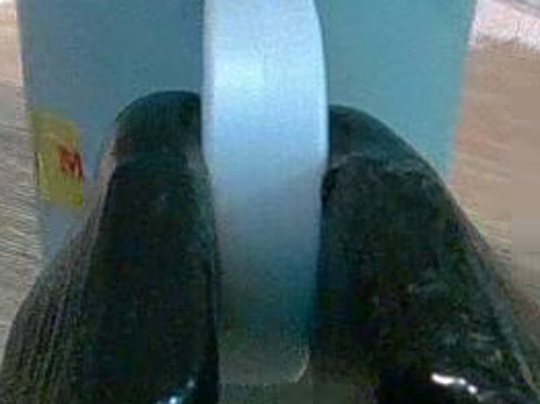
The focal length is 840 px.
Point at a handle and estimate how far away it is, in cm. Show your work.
Position in the image: (266, 77)
Edge pixels: (211, 173), (322, 173)
Size in pixels = 322 - 211 = 111 px
True size ~ 1.1 cm
Depth = focal length * true size / size in pixels = 840 * 1.1 / 111 = 8.3 cm
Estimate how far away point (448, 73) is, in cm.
13.7
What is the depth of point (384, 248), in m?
0.067
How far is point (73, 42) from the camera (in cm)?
12.8
